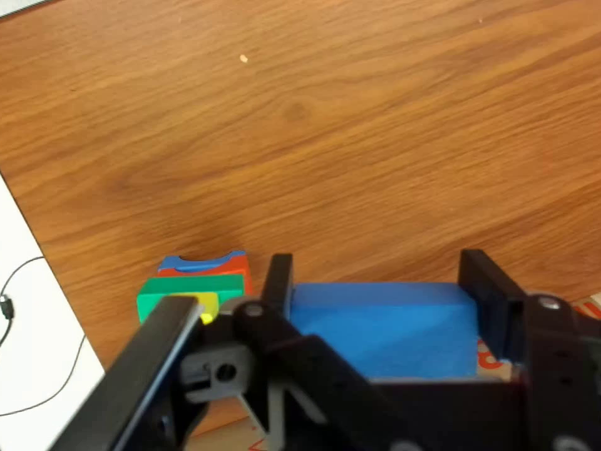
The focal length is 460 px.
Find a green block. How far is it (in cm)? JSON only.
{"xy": [223, 284], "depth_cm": 27.1}
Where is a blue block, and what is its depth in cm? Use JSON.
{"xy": [398, 327], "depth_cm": 14.1}
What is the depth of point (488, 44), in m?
0.323
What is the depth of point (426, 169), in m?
0.343
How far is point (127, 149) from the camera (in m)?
0.323
